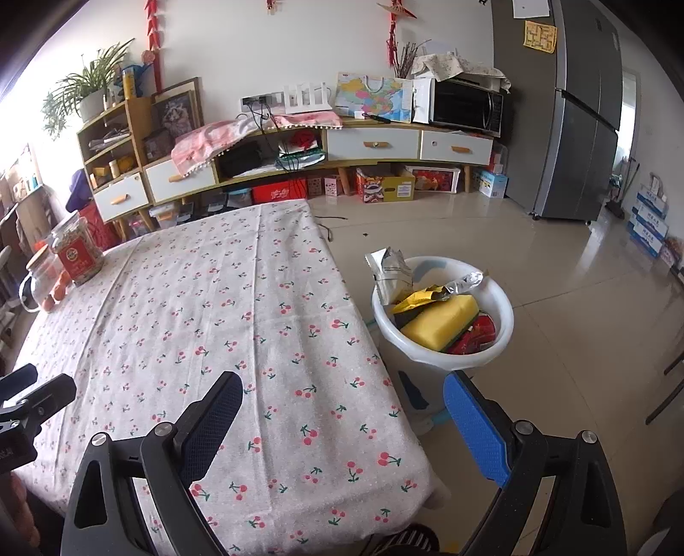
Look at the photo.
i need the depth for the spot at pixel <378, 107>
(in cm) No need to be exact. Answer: 114 centimetres
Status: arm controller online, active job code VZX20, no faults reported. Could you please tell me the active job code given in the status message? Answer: The active job code is VZX20.
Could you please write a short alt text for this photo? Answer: A robot gripper reaches over a table in a bright, lived-in room with a long cabinet along the far wall.
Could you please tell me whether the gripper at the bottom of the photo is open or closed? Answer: The gripper is open, with its two fingers spread apart.
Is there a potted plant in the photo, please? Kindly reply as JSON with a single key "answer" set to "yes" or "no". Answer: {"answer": "yes"}
